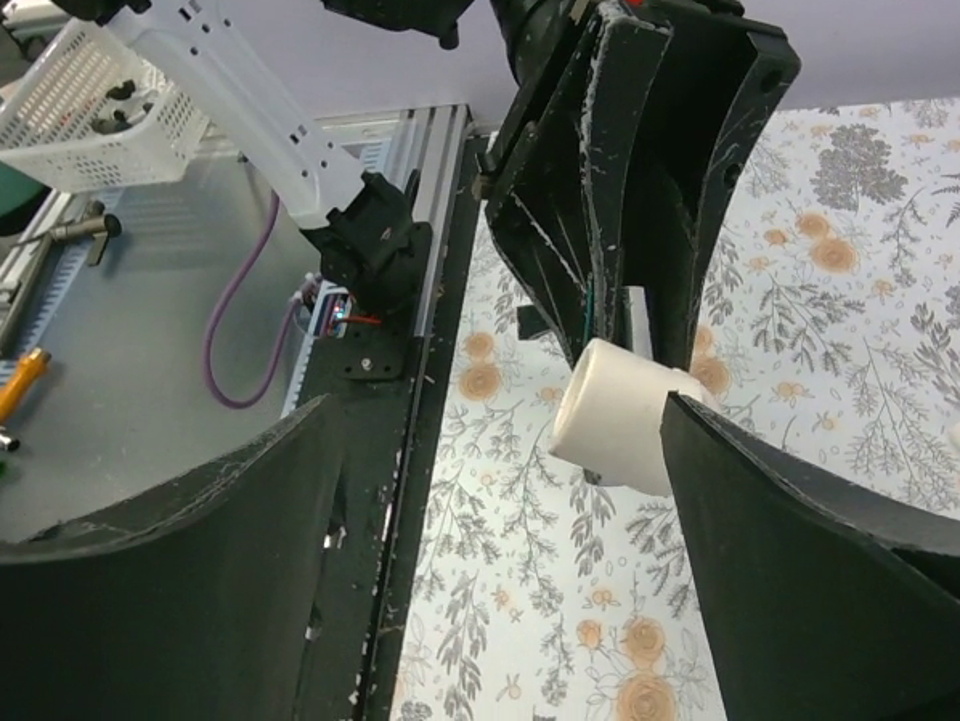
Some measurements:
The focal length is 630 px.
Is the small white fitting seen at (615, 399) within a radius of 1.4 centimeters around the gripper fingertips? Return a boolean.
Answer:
false
